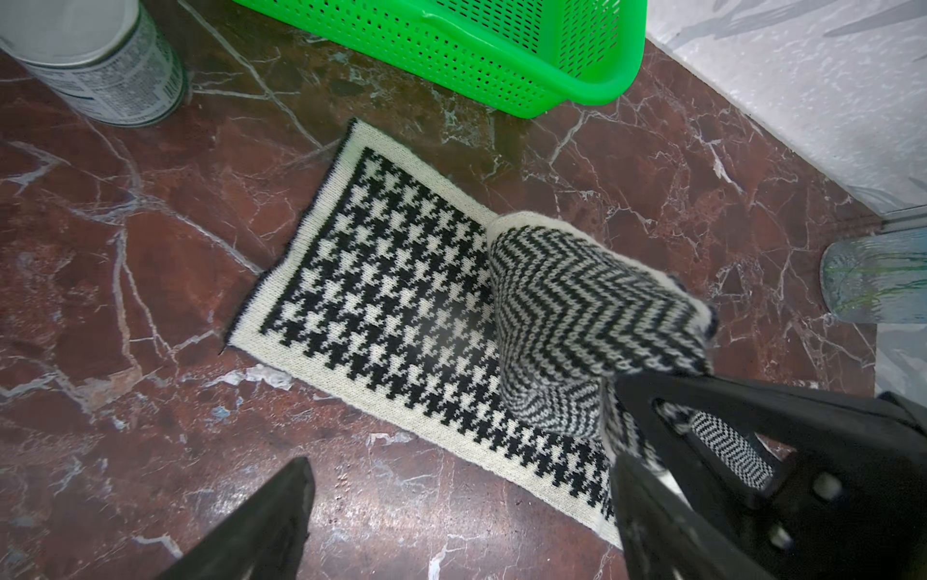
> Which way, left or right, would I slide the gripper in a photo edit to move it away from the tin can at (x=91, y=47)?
Right
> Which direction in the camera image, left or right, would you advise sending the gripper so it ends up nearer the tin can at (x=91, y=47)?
Left
